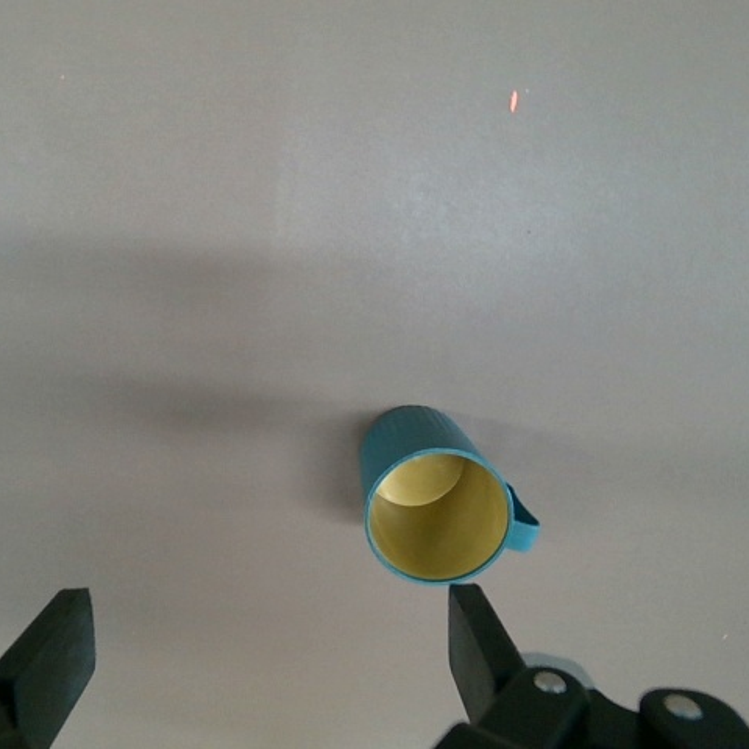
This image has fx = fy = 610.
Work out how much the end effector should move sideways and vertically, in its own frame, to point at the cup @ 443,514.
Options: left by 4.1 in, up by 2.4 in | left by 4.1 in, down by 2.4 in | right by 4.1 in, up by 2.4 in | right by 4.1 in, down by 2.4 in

right by 4.1 in, down by 2.4 in

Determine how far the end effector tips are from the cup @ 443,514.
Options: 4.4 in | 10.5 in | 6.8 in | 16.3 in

10.5 in

